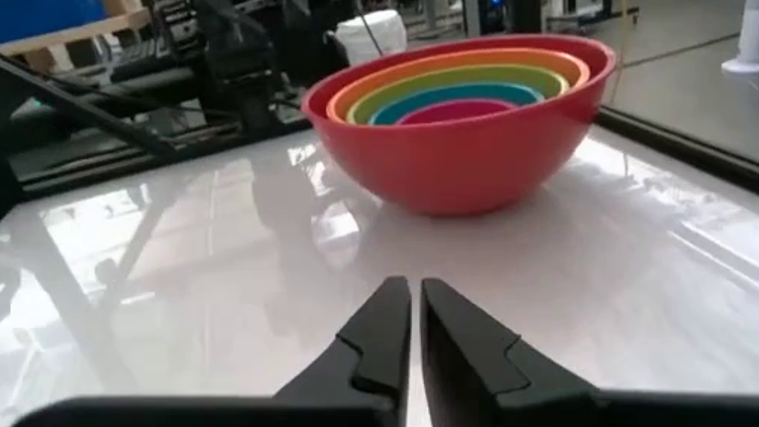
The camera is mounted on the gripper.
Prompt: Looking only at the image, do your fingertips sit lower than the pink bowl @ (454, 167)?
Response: Yes.

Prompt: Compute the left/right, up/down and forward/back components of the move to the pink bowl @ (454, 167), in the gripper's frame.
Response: Using the gripper's own axes, the move from the fingertips to the pink bowl @ (454, 167) is 55 mm to the right, 32 mm down and 234 mm forward.

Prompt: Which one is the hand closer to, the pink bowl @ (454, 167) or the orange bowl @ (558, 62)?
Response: The pink bowl is nearer.

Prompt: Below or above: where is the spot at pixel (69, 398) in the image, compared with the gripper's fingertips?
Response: The spot at pixel (69, 398) appears below the gripper's fingertips in the image.

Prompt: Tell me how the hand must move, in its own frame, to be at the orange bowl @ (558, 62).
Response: It's 165 mm to the right, 32 mm up and 356 mm forward.

